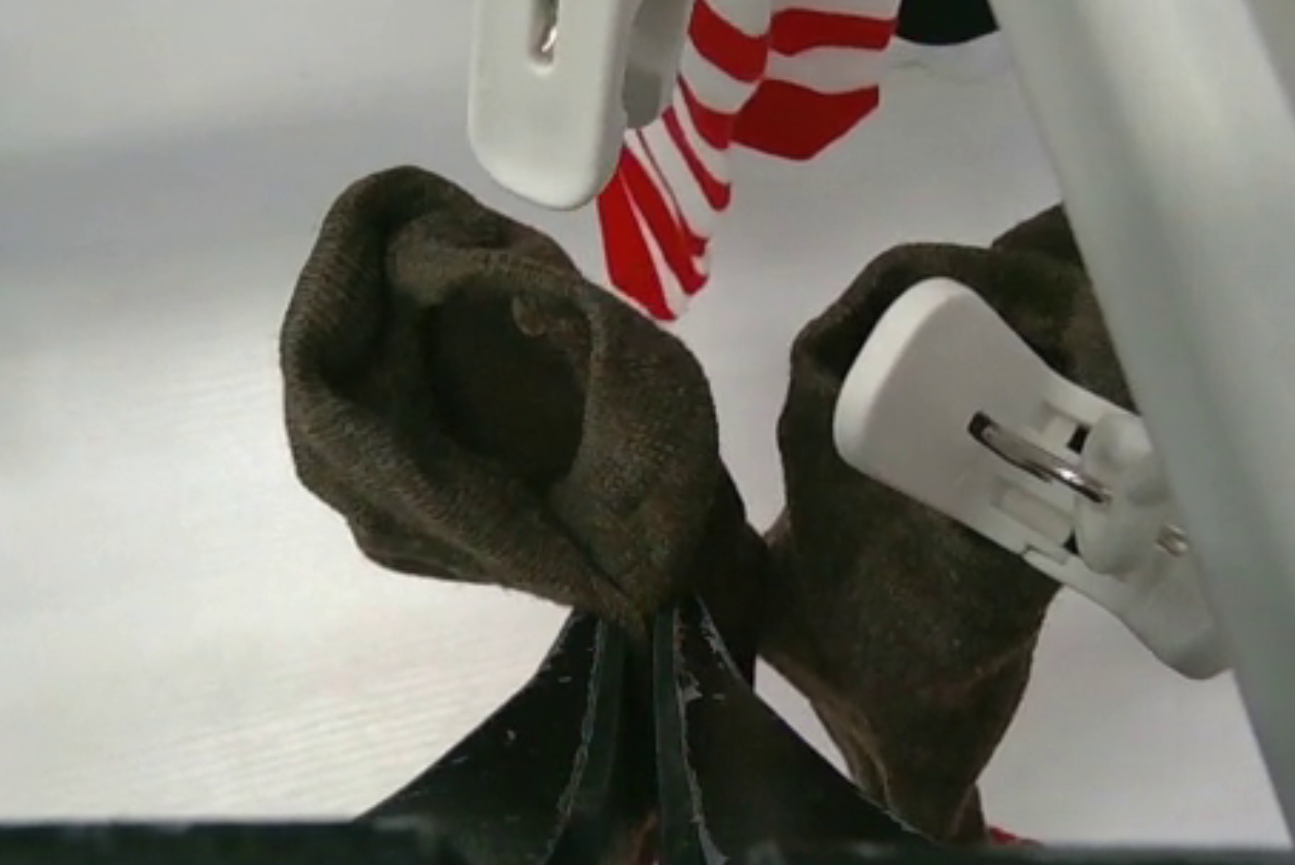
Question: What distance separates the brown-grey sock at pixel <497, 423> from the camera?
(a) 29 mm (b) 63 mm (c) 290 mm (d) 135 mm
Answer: (d)

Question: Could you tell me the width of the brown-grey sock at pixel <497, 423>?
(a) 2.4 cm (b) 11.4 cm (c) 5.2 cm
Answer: (c)

